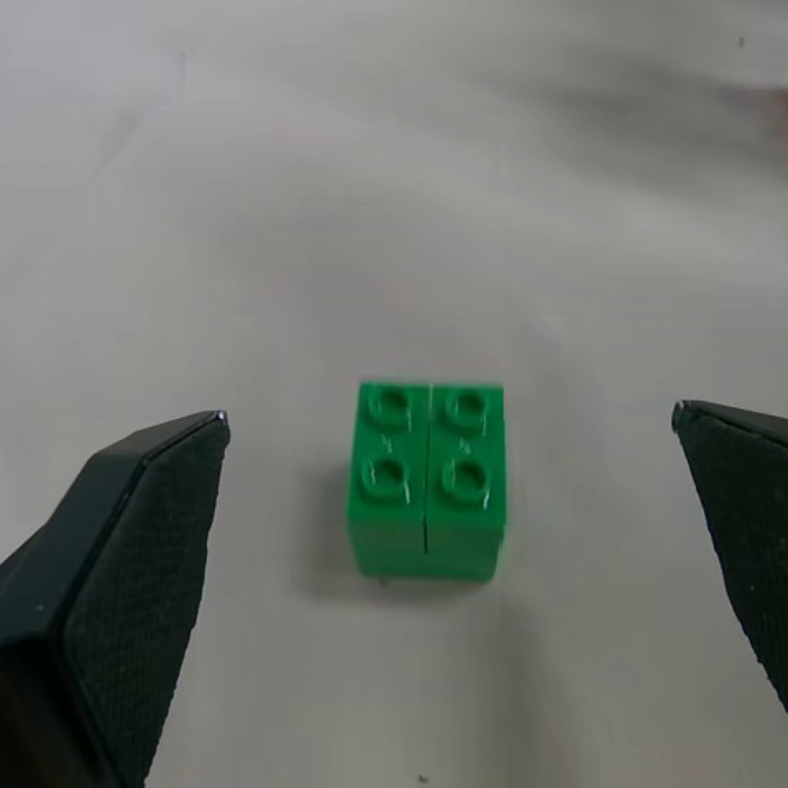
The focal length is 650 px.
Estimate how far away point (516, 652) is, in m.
0.142
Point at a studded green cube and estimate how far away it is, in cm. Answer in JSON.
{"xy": [426, 485], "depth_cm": 13.2}
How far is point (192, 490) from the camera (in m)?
0.085
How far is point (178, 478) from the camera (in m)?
0.080
